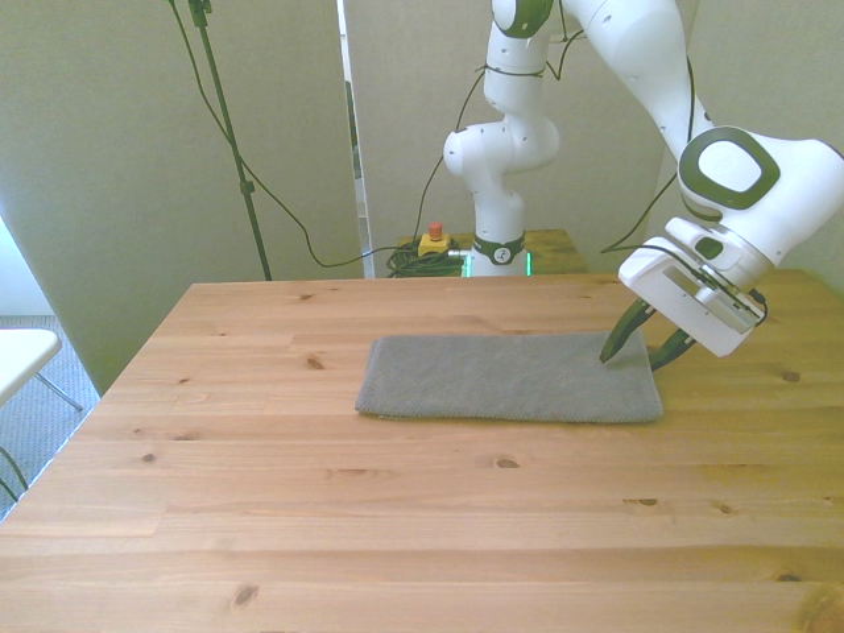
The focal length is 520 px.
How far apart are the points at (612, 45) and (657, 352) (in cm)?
41.5
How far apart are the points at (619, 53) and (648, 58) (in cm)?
3.8
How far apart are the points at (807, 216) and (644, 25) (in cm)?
30.7
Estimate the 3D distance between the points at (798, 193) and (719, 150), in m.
0.096
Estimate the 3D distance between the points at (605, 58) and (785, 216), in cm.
31.4
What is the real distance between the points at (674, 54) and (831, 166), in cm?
24.6
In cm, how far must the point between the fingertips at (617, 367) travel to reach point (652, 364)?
4.5
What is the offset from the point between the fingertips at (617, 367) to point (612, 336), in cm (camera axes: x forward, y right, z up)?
-2.3, -1.6, 4.3
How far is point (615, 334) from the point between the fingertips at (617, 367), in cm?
5.5
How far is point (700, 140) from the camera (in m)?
0.621
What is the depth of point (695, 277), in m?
0.640
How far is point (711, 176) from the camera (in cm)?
60.9
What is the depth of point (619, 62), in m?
0.693
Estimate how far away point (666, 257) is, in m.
0.619
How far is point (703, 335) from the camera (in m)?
0.676
